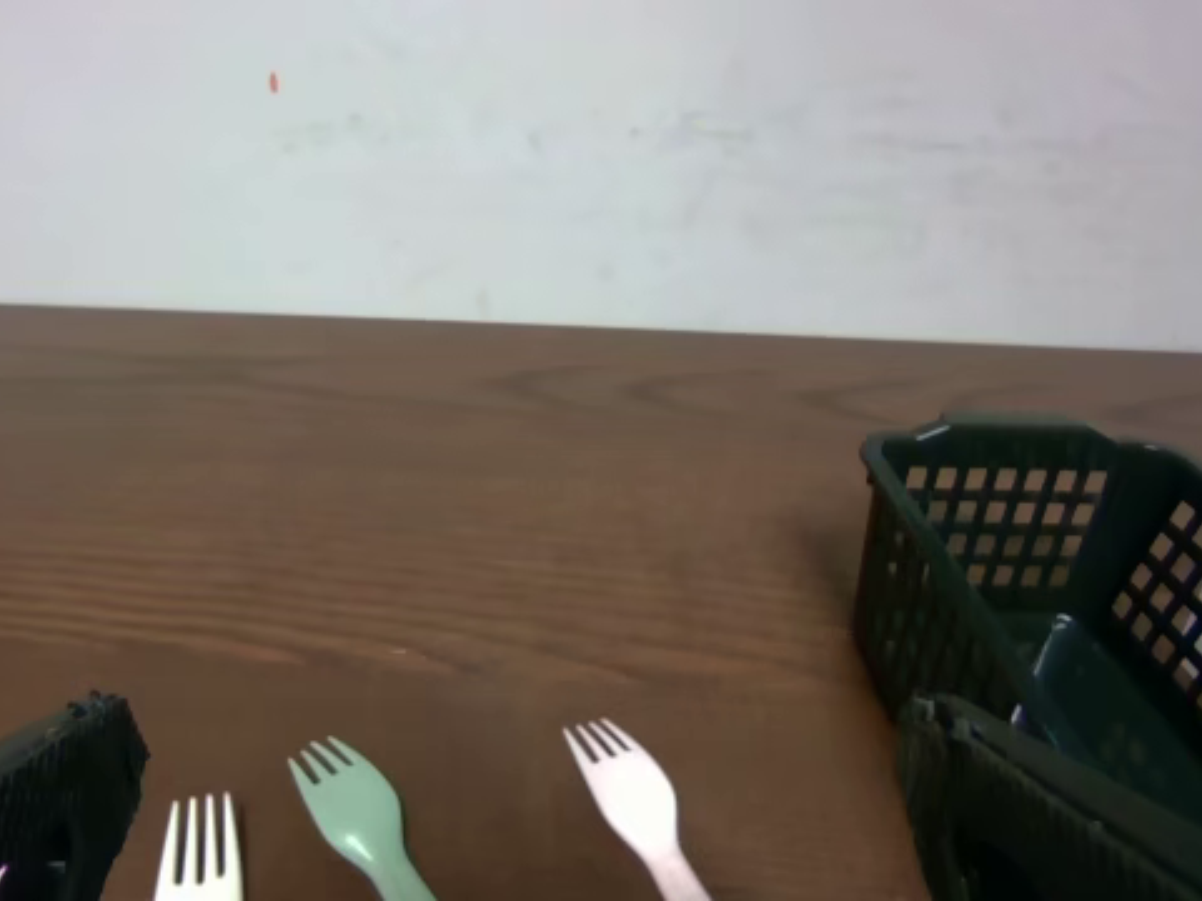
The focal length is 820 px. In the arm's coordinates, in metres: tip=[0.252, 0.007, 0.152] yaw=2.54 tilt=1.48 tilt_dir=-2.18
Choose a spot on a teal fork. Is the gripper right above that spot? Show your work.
Teal fork: at (351, 802)
Where the gripper would land: below the image
Error right in the image ≈ -0.047 m
Error up in the image ≈ 0.101 m
Image right, in the arm's axes = (cos(yaw), sin(yaw)) = (cos(2.54), sin(2.54)) = (-0.824, 0.566)
Image up, in the arm's axes = (-sin(yaw), cos(yaw)) = (-0.566, -0.824)
Move = error right * image right + error up * image up = -0.047 * (-0.824, 0.566) + 0.101 * (-0.566, -0.824) = (-0.018, -0.110) m
Goal = tip + move = (0.252, 0.007) + (-0.018, -0.110) = (0.234, -0.103) m
Length of the move = sqrt((-0.018)^2 + (-0.110)^2) = 0.111 m
Lined up (within 0.02 m)? 0.111 >= 0.02, so no
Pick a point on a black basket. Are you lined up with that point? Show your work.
Black basket: at (1083, 584)
Where the gripper would land: below the image
Error right in the image ≈ 0.243 m
Error up in the image ≈ 0.194 m
Image right, in the arm's axes = (cos(yaw), sin(yaw)) = (cos(2.54), sin(2.54)) = (-0.824, 0.566)
Image up, in the arm's axes = (-sin(yaw), cos(yaw)) = (-0.566, -0.824)
Move = error right * image right + error up * image up = 0.243 * (-0.824, 0.566) + 0.194 * (-0.566, -0.824) = (-0.310, -0.022) m
Goal = tip + move = (0.252, 0.007) + (-0.310, -0.022) = (-0.058, -0.015) m
Length of the move = sqrt((-0.310)^2 + (-0.022)^2) = 0.311 m
Lined up (within 0.02 m)? 0.311 >= 0.02, so no
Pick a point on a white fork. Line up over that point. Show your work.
White fork: at (624, 777)
Where the gripper would land: below the image
Error right in the image ≈ 0.043 m
Error up in the image ≈ 0.113 m
Image right, in the arm's axes = (cos(yaw), sin(yaw)) = (cos(2.54), sin(2.54)) = (-0.824, 0.566)
Image up, in the arm's axes = (-sin(yaw), cos(yaw)) = (-0.566, -0.824)
Move = error right * image right + error up * image up = 0.043 * (-0.824, 0.566) + 0.113 * (-0.566, -0.824) = (-0.099, -0.069) m
Goal = tip + move = (0.252, 0.007) + (-0.099, -0.069) = (0.153, -0.062) m
Length of the move = sqrt((-0.099)^2 + (-0.069)^2) = 0.121 m
Lined up before the move (within 0.02 m)? 0.121 >= 0.02, so no
